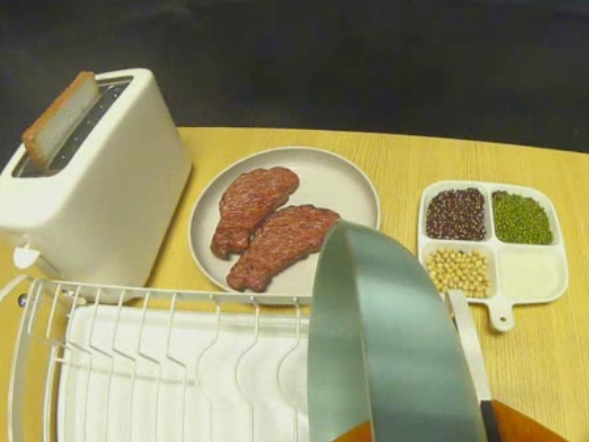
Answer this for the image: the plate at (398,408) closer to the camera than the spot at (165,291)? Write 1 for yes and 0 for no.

1

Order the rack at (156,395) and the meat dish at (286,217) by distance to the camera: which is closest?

The rack.

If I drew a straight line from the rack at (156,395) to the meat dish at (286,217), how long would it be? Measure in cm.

23.5 cm.

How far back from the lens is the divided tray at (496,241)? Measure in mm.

388 mm.

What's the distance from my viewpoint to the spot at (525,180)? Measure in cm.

45.7 cm.

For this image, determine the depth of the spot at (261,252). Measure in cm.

41.4 cm.

